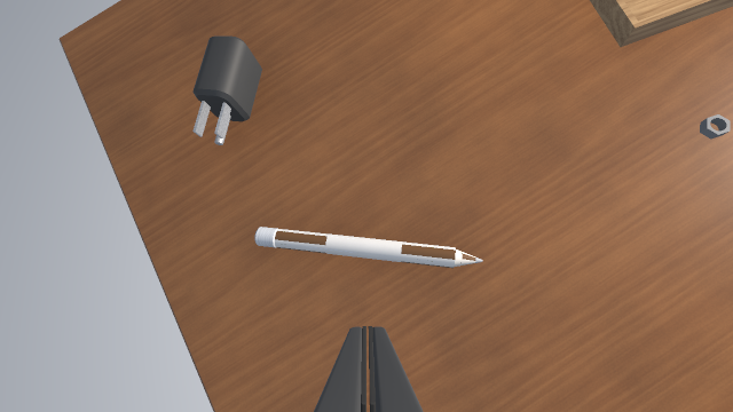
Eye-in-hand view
TCP line-up move for the plug at 226,84: Left by 0.074 meters; up by 0.096 meters.
EE-frame delta to the nut at 718,123: Right by 0.172 meters; up by 0.075 meters; forward by 0.064 meters.
the spot at pixel 706,18 relative offset (hand frame): Right by 0.182 meters; up by 0.131 meters; forward by 0.092 meters.
vertical aim offset for the pen at 363,247, gripper frame: Up by 0.015 meters.
fingertip plane to the plug at 226,84: 0.082 meters.
which closer to hand, the spot at pixel 205,207 or the spot at pixel 220,74: The spot at pixel 205,207.
the pen at 363,247 distance from lens: 0.182 meters.
